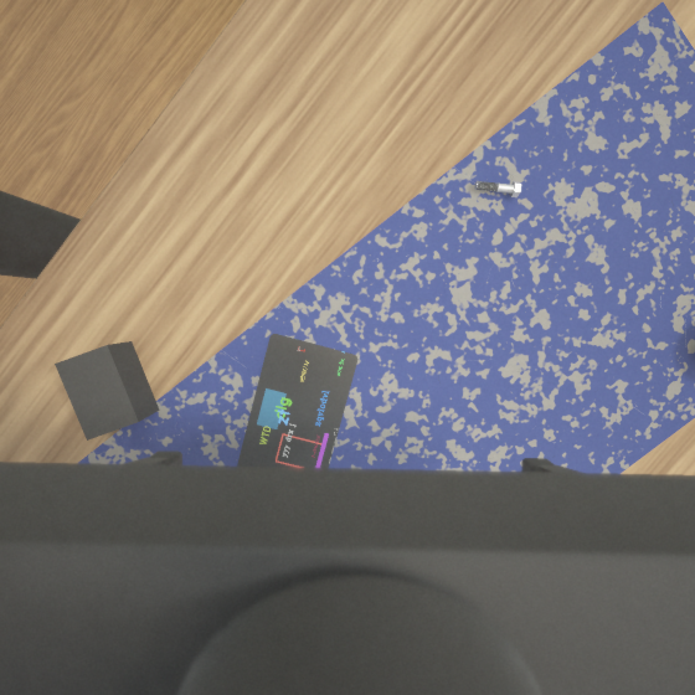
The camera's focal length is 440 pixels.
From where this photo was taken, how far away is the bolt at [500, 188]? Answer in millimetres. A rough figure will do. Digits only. 252
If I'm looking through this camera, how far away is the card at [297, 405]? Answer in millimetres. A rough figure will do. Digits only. 265
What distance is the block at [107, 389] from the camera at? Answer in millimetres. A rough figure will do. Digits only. 234
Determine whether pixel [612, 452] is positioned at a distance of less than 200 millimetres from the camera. No.
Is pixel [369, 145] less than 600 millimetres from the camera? Yes.
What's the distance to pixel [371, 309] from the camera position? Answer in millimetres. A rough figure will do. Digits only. 262
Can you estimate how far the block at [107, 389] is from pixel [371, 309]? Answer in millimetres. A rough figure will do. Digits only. 151
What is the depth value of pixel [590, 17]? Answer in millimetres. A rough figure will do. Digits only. 253
